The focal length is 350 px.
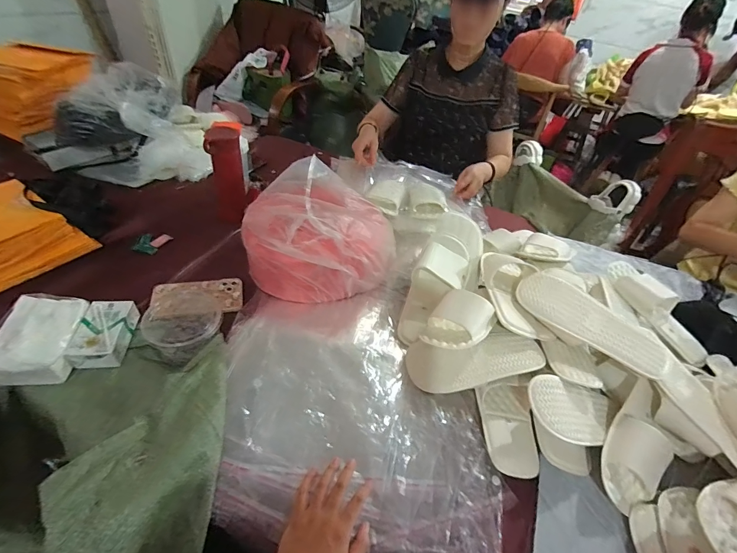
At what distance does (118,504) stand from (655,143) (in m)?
2.503

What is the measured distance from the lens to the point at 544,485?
512 millimetres

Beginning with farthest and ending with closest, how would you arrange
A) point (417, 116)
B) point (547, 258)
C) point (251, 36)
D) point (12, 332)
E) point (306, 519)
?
point (251, 36)
point (417, 116)
point (547, 258)
point (12, 332)
point (306, 519)

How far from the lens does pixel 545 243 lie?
0.830 m

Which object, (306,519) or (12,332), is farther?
(12,332)

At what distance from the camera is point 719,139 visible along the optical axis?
1.056 metres

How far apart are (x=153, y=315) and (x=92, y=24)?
78.54 inches

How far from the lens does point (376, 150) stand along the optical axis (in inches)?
40.21

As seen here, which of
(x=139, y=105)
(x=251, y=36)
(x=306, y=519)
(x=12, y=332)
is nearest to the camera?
(x=306, y=519)

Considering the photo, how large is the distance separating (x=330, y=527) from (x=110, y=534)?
0.241 meters

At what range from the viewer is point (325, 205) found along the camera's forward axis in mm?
660

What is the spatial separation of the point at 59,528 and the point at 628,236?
63.71 inches

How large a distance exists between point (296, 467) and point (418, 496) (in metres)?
0.173

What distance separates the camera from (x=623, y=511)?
0.483m

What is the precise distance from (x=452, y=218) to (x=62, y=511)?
0.756 metres

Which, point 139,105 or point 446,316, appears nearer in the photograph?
point 446,316

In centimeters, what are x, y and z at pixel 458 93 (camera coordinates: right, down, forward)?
(28.0, -56.7, 107.3)

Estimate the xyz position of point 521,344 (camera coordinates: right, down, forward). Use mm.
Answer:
(266, 119, 602)

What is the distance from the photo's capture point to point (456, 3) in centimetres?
96.7

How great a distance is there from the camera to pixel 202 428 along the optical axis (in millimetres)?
453

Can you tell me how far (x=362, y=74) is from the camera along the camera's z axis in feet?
6.418

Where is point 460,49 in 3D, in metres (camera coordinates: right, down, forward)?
(0.271, -0.667, 1.018)

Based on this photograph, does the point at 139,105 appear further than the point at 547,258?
Yes
